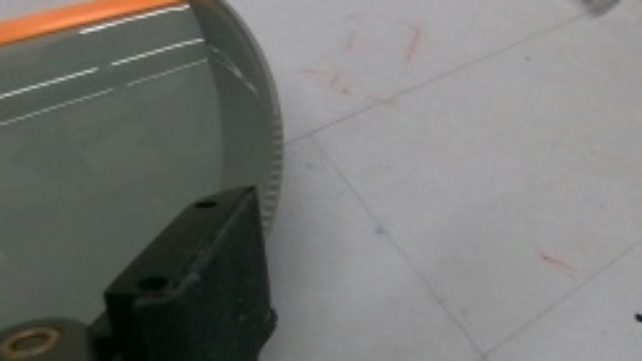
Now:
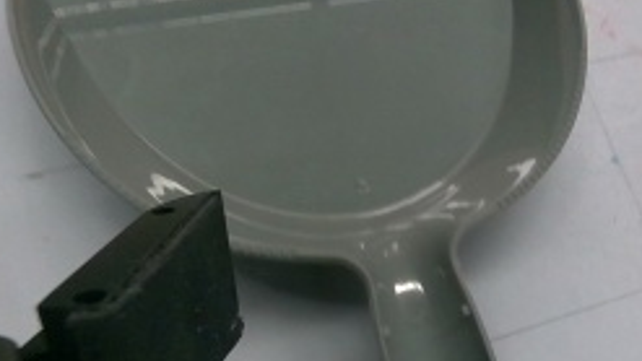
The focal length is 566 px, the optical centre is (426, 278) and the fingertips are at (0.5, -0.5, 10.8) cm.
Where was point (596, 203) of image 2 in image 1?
[367, 290]
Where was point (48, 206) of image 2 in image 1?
out of view
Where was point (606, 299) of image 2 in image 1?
out of view
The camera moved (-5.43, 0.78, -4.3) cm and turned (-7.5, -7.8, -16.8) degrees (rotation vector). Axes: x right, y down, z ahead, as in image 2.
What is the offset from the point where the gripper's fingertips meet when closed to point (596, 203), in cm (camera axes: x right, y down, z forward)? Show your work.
Match in image 1: (367, 290)
Lens distortion: small
Without the rotation = (367, 290) rotated by (7.5, 7.8, 16.8) degrees = (453, 210)
Disparity in x = 453 - 596 = -143 px
Pixels from centre = 453 - 426 = 27 px
Depth = (focal length · move right - pixels from centre · move ahead) / disparity = (566 · (-5.43) - 27 · (-4.3)) / (-143) = (-3073.38 - (-116.1)) / (-143) = -2957.28 / (-143) = 20.7 cm
Right of the camera = (x - centre x) · depth / focal length = (596 - 426) · 20.7 / 566 = 6.2 cm
Down from the camera = (y - centre y) · depth / focal length = (203 - 278) · 20.7 / 566 = -2.7 cm
From the fingertips = (right, down, depth) - fingertips = (6.2, -2.7, 20.7) - (0.5, -0.5, 10.8) = (5.7, -2.2, 9.9) cm
If I closed now, would that point be between the fingertips? no
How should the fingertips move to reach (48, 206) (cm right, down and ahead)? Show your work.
Match in image 1: out of view, so can't triangulate
Estimated depth ≈ 17.3 cm
Right of the camera = (x - centre x) · depth / focal length = (48 - 426) · 17.3 / 566 = -11.6 cm
Down from the camera = (y - centre y) · depth / focal length = (206 - 278) · 17.3 / 566 = -2.2 cm
From the fingertips = (right, down, depth) - fingertips = (-11.6, -2.2, 17.3) - (0.5, -0.5, 10.8) = (-12.1, -1.7, 6.5) cm
If I closed now, would that point be between the fingertips? no
